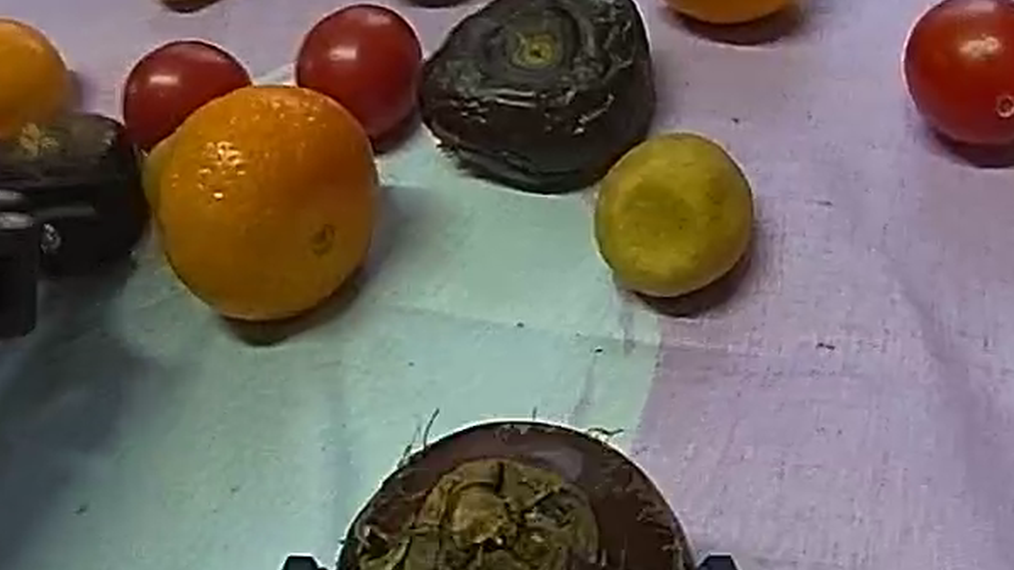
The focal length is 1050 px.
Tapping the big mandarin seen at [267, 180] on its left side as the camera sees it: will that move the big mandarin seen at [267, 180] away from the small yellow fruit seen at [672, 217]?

no

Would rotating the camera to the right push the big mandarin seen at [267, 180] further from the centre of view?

yes

